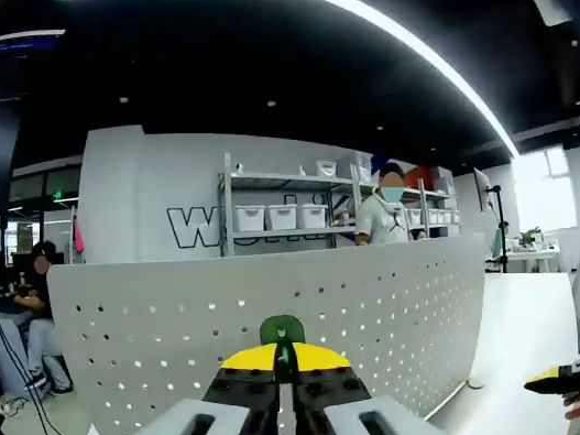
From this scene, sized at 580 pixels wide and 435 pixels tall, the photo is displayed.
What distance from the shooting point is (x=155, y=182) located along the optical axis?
238.1 centimetres

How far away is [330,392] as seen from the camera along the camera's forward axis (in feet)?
0.189

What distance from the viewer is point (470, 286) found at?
0.341m

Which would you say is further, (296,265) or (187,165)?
(187,165)

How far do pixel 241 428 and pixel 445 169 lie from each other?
5.809 m

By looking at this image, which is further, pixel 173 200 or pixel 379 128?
pixel 379 128

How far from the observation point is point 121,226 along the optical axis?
2014 mm

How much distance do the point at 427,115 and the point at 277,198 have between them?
250.2 centimetres

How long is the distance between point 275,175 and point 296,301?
88.13 inches

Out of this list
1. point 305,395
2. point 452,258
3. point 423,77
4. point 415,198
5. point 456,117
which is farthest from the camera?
point 415,198

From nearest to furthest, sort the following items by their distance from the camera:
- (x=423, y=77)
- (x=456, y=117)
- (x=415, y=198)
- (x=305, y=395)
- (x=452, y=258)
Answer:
(x=305, y=395), (x=452, y=258), (x=423, y=77), (x=456, y=117), (x=415, y=198)

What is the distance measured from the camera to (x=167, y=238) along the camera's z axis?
2.372m

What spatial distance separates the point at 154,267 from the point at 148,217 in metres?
2.600

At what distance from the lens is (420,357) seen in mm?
267

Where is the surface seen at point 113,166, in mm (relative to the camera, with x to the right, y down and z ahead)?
(-1977, -619, 2044)

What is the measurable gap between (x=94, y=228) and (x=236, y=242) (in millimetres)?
1698

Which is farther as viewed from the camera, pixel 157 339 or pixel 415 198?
pixel 415 198

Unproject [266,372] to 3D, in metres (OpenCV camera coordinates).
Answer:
(-0.008, 0.059, 0.074)

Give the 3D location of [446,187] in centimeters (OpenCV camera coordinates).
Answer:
(327.5, -68.1, 407.1)

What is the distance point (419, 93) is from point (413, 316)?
3.007 metres

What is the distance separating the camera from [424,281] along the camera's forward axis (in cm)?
27.8

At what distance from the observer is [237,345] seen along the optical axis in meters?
0.178

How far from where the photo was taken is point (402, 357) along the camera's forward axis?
25.0 cm
